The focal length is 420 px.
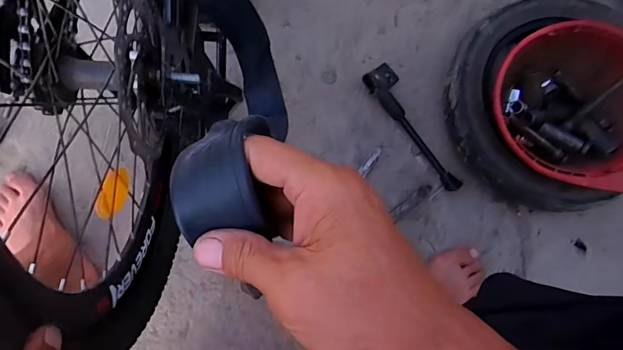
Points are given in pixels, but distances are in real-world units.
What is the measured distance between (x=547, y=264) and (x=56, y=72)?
742mm

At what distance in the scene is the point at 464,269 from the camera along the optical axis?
673 millimetres

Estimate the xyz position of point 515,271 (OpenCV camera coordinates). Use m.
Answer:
(0.335, 0.158, 0.686)

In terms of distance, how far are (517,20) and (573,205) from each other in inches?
12.08

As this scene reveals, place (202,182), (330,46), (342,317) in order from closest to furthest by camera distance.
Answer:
1. (342,317)
2. (202,182)
3. (330,46)

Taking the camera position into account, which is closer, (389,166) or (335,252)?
(335,252)

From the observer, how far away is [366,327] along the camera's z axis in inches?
6.58

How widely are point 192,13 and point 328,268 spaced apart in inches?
13.90

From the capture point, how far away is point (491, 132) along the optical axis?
62.0 centimetres

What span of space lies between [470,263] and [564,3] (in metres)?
0.450

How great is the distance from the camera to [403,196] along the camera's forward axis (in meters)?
0.711

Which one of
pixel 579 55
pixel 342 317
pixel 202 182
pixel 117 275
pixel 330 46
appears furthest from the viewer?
pixel 330 46

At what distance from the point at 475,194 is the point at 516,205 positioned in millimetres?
68

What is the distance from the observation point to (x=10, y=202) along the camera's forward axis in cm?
68.8

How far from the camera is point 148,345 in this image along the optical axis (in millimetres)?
671

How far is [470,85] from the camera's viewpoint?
0.644m

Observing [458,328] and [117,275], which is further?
[117,275]

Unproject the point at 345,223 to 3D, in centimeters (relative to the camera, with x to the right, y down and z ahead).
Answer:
(1.4, 2.1, 17.7)

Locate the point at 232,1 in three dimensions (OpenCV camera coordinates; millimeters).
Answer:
(-77, -168, 405)

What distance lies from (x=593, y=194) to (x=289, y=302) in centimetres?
61.5

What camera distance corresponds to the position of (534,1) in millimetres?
677

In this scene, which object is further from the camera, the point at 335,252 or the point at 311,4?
the point at 311,4

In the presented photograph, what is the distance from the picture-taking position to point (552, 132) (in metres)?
0.628
